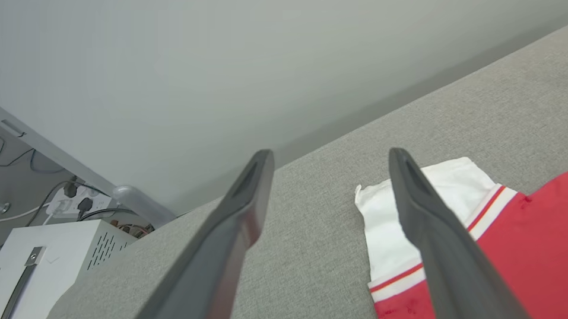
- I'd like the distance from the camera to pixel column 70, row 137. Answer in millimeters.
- Roughly 448 mm.
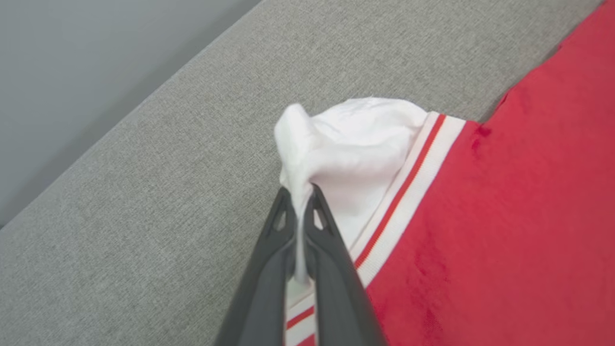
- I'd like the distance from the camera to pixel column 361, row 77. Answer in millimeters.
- Roughly 169 mm.
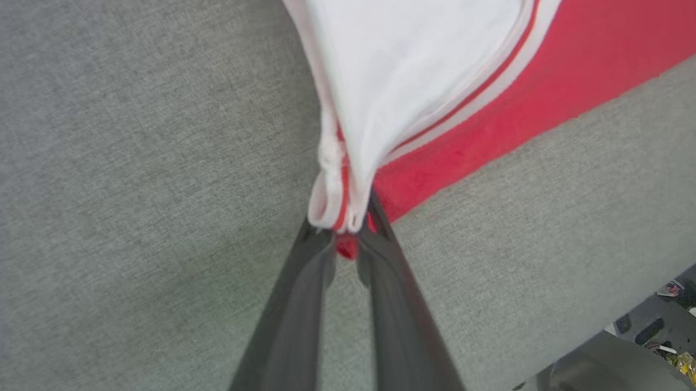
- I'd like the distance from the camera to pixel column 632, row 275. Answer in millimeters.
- Roughly 158 mm.
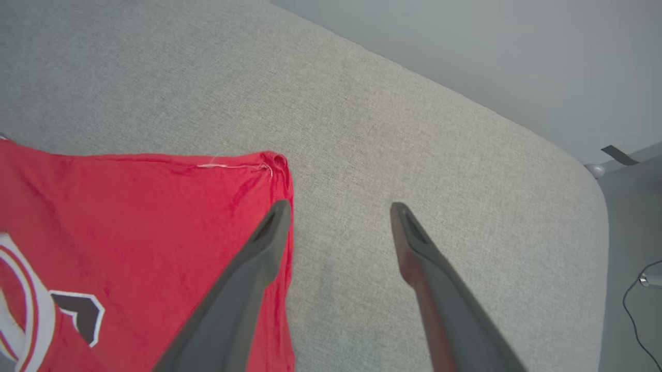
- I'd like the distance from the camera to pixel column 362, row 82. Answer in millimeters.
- Roughly 297 mm.
